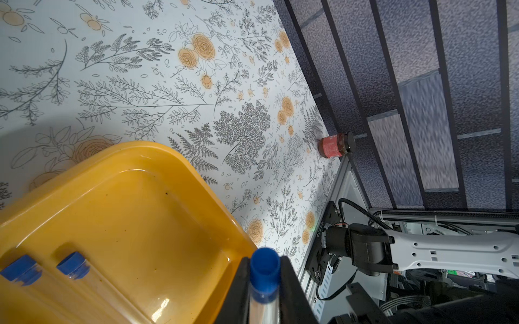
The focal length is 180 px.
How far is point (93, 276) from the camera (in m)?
0.17
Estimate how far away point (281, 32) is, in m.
0.47
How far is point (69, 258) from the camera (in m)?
0.16
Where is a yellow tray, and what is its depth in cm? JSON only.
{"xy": [132, 209], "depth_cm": 20.1}
